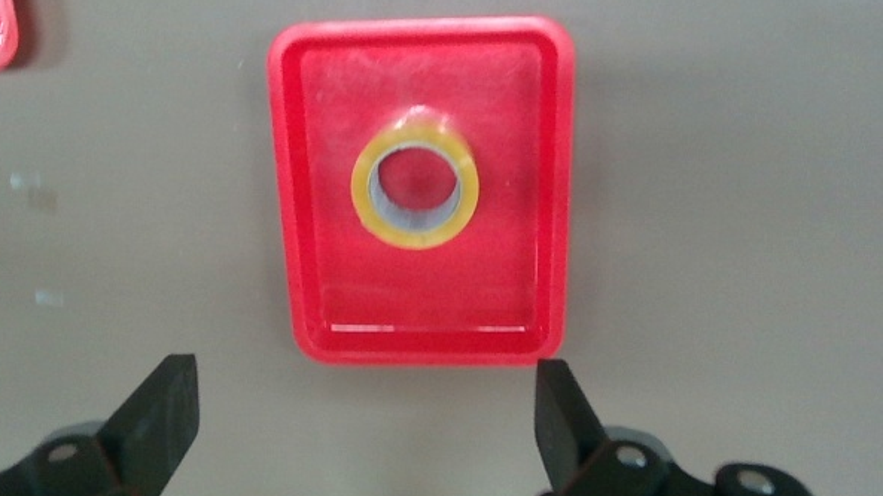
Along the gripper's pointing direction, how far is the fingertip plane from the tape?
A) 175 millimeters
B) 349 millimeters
B
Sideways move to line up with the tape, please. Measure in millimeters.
Right by 6 millimeters
